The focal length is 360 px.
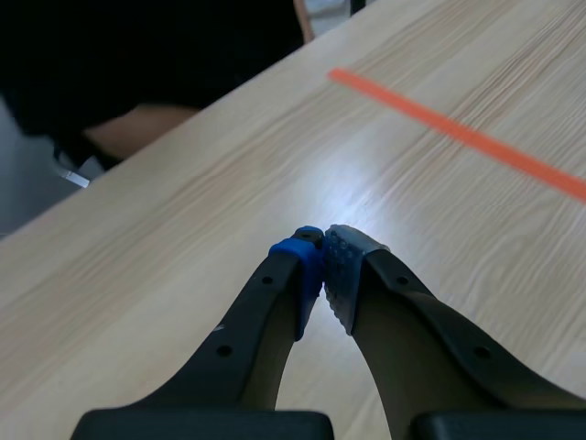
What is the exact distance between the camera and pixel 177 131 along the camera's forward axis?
1.207 ft

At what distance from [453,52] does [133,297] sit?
0.40m

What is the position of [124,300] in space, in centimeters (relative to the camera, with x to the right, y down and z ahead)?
(-12.9, 5.4, 26.9)

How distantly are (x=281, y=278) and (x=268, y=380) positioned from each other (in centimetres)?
2.3

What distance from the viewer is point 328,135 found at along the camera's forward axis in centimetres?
34.1

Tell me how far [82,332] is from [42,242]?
0.337ft

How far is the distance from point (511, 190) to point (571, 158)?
0.06 meters

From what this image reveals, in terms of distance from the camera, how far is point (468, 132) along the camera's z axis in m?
0.32

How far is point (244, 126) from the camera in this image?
0.36m

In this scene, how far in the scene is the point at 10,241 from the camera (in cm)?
31.3

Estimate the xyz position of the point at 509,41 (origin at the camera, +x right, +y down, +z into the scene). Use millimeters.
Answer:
(233, -203, 390)

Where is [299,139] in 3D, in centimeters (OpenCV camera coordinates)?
(0.3, -8.3, 34.2)

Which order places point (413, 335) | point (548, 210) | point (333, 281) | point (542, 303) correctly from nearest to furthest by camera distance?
point (413, 335)
point (333, 281)
point (542, 303)
point (548, 210)

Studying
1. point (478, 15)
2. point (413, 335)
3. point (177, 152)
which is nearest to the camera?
point (413, 335)

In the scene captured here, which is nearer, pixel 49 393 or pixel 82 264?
pixel 49 393

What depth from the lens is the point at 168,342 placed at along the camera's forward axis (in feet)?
0.81

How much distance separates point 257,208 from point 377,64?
0.22 meters

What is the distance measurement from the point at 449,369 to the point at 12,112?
493 mm

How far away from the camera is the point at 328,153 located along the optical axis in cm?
32.8

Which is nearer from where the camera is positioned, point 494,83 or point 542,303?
point 542,303

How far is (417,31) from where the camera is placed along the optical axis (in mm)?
419

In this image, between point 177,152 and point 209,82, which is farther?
point 209,82

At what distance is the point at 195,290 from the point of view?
26.7 centimetres
